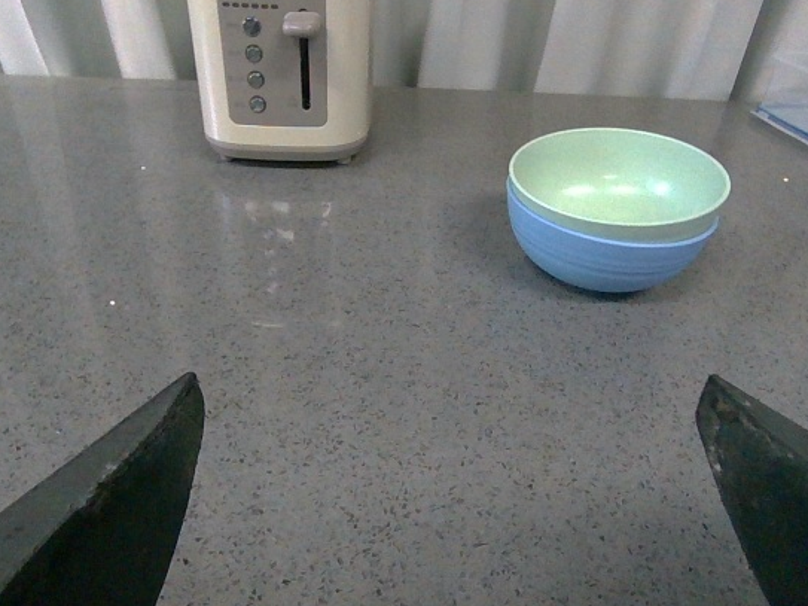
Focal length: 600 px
width (the stacked green bowl): 12.1 cm
